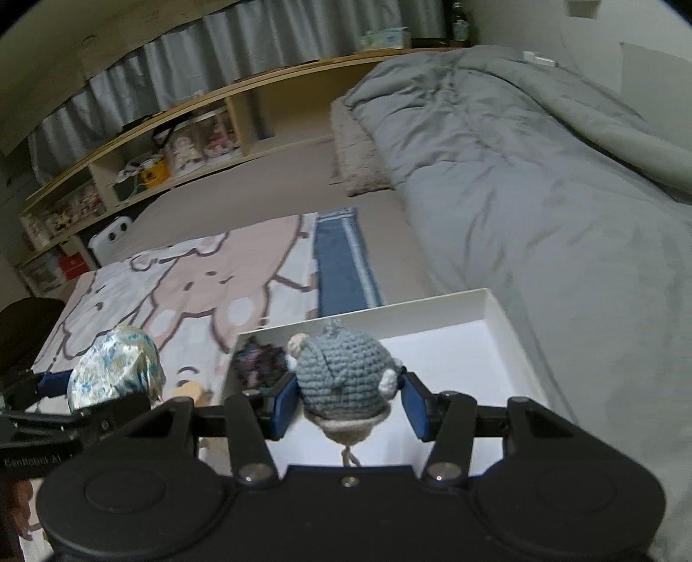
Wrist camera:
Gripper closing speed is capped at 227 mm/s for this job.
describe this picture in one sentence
A black two-jaw gripper holds a grey crocheted toy in front of an open white box, with a bed, grey bedding and a long wooden shelf behind it.
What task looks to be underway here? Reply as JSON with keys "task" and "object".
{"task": "holding a toy over or near an open box, either placing it or picking it up", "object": "grey crocheted toy"}
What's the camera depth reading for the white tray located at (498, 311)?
13.1 inches
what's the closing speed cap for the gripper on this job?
The closing speed is capped at 227 mm/s.
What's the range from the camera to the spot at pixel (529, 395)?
10.5 inches
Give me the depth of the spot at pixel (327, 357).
4.9 inches
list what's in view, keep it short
gripper, crocheted toy, white box, bed, grey bedding, cartoon blanket, shelf, curtain
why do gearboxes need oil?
Oil cuts friction and wear between the gear teeth and carries heat away.
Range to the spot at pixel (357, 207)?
28.2 inches
